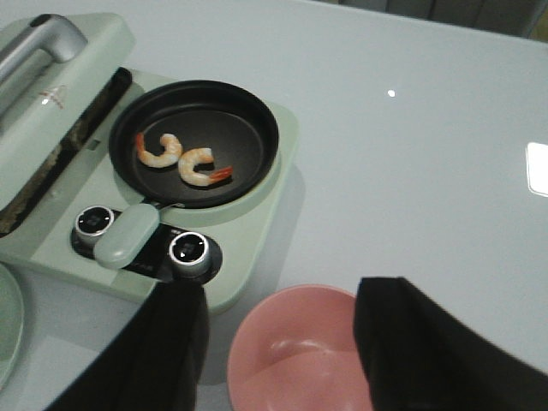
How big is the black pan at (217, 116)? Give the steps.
Physical size ≈ 16.2 cm
Opposite edges: (110, 144), (277, 144)
Size in pixels = 277 - 110 = 167 px
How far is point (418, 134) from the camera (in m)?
0.54
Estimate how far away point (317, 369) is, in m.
0.35
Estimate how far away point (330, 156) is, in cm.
51.4
